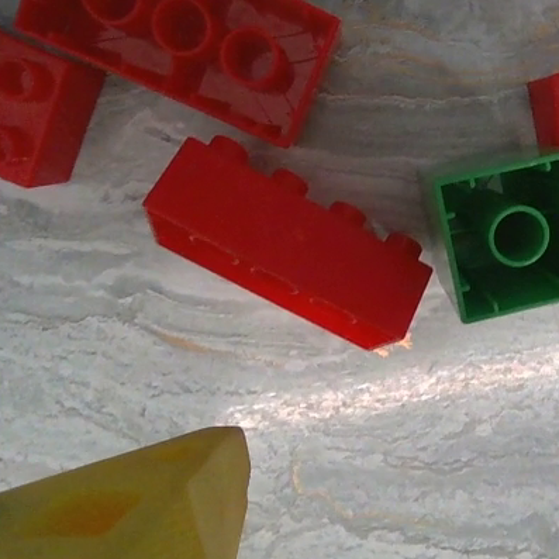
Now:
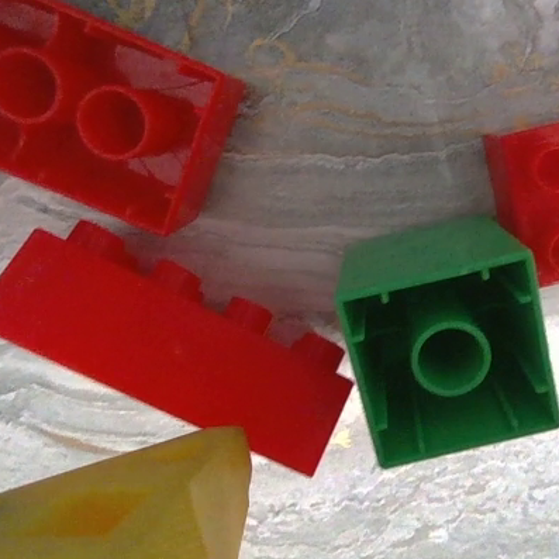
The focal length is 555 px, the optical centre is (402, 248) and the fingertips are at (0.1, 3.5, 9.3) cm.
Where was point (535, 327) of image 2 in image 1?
out of view
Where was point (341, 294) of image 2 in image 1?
[439, 181]
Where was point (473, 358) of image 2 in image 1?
[535, 237]
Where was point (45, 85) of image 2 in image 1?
[196, 26]
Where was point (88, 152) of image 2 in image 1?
[227, 79]
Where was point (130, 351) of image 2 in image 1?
[263, 234]
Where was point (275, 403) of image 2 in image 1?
[373, 281]
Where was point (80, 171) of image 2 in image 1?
[218, 97]
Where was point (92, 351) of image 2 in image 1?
[234, 232]
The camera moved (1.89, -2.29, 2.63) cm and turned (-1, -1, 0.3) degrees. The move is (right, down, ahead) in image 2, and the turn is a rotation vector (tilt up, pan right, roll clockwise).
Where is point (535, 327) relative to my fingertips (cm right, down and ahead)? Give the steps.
In image 1: out of view, so can't triangulate
Depth ≈ 8.9 cm
Right of the camera = (x − centre x) × depth ÷ focal length = (535 − 402) × 8.9 ÷ 555 = 2.1 cm
Down from the camera = (y − centre y) × depth ÷ focal length = (327 − 248) × 8.9 ÷ 555 = 1.3 cm
From the fingertips = (right, down, depth) − fingertips = (2.1, 1.3, 8.9) − (0.1, 3.5, 9.3) = (2.0, -2.2, -0.4) cm
If I closed now, would that point be between the fingertips? no
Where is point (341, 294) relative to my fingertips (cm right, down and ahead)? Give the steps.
In image 1: (439, 181)
Lens distortion: small
With the camera's turn undone = (439, 181) rotated by (1, 1, -0.3) degrees = (448, 171)
Disparity in y = 171 − 294 = -123 px
Pixels from centre = 171 − 248 = -77 px
Depth = (focal length × move down − pixels from centre × move ahead) ÷ disparity = (555 × (-2.29) − (-77) × 2.63) ÷ (-123) = (-1270.95 − (-202.51)) ÷ (-123) = -1068.44 ÷ (-123) = 8.7 cm
Right of the camera = (x − centre x) × depth ÷ focal length = (341 − 402) × 8.7 ÷ 555 = -1.0 cm
Down from the camera = (y − centre y) × depth ÷ focal length = (294 − 248) × 8.7 ÷ 555 = 0.7 cm
From the fingertips = (right, down, depth) − fingertips = (-1.0, 0.7, 8.7) − (0.1, 3.5, 9.3) = (-1.1, -2.8, -0.6) cm
If I closed now, would that point be between the fingertips? no
